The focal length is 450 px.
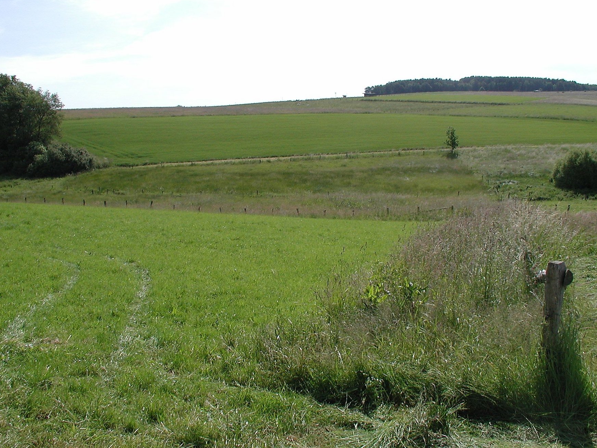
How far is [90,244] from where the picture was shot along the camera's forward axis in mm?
15137

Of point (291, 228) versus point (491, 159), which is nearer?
point (291, 228)

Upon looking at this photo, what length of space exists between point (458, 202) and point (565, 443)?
111ft

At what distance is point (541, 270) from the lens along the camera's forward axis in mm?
7816

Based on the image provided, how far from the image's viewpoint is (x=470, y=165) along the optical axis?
5674 cm

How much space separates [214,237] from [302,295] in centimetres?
812

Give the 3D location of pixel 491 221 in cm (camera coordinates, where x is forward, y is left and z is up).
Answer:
(1073, -457, 5)

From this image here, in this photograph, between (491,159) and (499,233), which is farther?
(491,159)

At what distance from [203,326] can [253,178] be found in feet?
148

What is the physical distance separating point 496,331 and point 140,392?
183 inches

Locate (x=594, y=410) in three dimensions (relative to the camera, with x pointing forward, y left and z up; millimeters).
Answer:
(4696, -3063, -1935)

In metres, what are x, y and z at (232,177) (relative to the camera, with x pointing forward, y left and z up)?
(52.68, 7.68, 5.44)

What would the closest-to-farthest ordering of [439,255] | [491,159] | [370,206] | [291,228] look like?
[439,255] → [291,228] → [370,206] → [491,159]

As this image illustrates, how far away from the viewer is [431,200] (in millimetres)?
39600

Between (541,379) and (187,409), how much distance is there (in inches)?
158

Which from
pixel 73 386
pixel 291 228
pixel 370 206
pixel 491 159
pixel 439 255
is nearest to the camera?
pixel 73 386

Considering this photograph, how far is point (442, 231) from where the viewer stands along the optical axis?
10797 millimetres

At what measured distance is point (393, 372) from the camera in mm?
5570

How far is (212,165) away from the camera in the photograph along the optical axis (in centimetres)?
5865

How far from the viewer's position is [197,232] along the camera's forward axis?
18.2 meters

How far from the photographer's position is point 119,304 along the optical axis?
9186mm

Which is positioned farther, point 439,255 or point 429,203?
point 429,203

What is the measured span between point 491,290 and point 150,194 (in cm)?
4313
